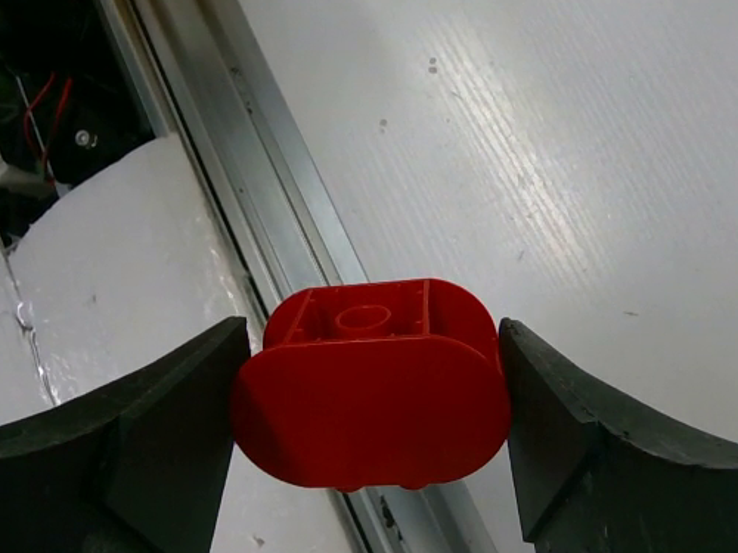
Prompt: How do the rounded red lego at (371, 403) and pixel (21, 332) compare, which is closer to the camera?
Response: The rounded red lego at (371, 403).

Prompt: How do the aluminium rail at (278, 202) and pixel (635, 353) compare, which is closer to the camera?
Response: Pixel (635, 353).

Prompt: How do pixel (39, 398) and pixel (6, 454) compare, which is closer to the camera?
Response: Pixel (6, 454).

